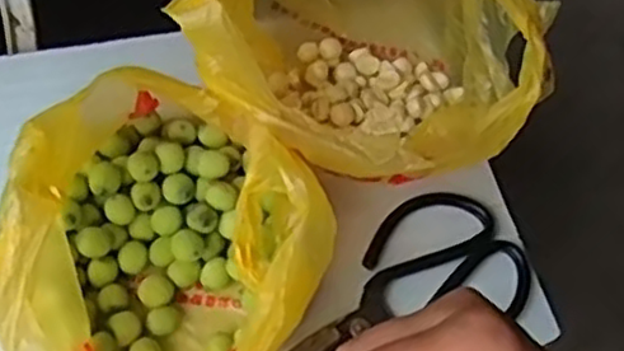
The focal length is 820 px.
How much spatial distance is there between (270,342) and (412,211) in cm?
16.0

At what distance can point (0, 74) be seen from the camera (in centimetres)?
59.5

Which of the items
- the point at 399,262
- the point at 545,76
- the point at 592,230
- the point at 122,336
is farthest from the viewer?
the point at 592,230

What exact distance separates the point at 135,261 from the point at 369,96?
199 mm

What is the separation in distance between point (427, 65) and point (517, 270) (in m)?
0.173

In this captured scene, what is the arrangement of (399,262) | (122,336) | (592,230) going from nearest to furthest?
(122,336) → (399,262) → (592,230)

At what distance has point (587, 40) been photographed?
115.8 centimetres

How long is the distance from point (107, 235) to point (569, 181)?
673 mm

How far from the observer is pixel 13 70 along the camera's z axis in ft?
1.964

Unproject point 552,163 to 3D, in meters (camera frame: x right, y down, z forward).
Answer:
(0.302, -0.015, 1.027)

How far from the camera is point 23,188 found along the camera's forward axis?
1.309 feet

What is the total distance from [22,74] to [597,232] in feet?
2.328

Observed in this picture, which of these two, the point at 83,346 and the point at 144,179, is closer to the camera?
the point at 83,346

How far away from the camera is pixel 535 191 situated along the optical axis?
40.33 inches

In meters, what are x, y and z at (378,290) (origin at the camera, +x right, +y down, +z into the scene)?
(0.042, 0.072, 0.528)

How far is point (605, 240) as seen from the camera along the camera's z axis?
100.7cm

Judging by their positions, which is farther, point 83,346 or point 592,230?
point 592,230

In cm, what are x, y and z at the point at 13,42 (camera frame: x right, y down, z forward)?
(-22.6, -10.1, 62.6)

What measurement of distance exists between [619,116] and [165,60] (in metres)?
0.713

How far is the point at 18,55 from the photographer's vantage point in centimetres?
60.5

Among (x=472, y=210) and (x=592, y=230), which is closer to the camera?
(x=472, y=210)

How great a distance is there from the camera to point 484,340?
0.277 m

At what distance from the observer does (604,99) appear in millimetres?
1092
